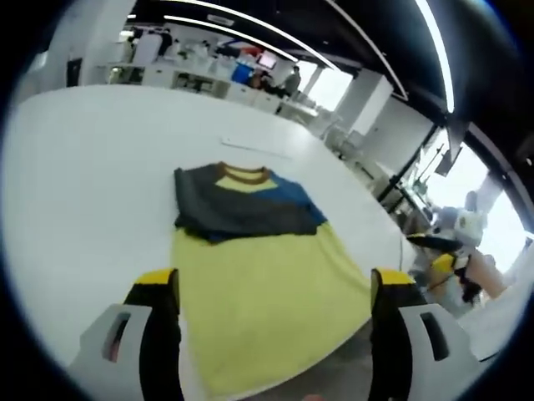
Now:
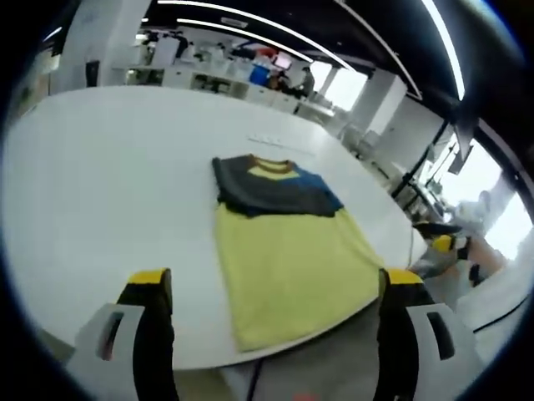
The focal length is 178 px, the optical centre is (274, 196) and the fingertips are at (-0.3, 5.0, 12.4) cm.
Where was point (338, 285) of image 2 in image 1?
[320, 317]
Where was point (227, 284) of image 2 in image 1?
[187, 328]
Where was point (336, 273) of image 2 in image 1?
[318, 304]
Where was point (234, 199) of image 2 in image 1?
[194, 222]
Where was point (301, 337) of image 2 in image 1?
[278, 380]
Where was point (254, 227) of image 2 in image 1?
[220, 255]
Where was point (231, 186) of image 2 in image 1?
[193, 204]
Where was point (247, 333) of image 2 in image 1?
[215, 381]
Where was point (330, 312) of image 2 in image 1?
[311, 350]
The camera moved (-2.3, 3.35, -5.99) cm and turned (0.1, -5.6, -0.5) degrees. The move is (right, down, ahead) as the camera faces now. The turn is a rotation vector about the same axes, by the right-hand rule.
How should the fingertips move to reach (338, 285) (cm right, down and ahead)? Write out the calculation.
Match in image 1: (320, 317)
Lens distortion: too large to triangulate
Estimated depth ≈ 27.9 cm
Right of the camera ≈ 11.7 cm
Down from the camera ≈ 16.2 cm
Offset = (right, down, depth) − fingertips = (11.7, 16.2, 27.9) − (-0.3, 5.0, 12.4) = (12.0, 11.2, 15.5) cm
Between the fingers? no
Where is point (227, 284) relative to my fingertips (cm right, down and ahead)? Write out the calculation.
Match in image 1: (187, 328)
Lens distortion: too large to triangulate
Estimated depth ≈ 21.3 cm
Right of the camera ≈ -6.3 cm
Down from the camera ≈ 11.9 cm
Offset = (right, down, depth) − fingertips = (-6.3, 11.9, 21.3) − (-0.3, 5.0, 12.4) = (-6.0, 6.9, 8.9) cm
Between the fingers? no
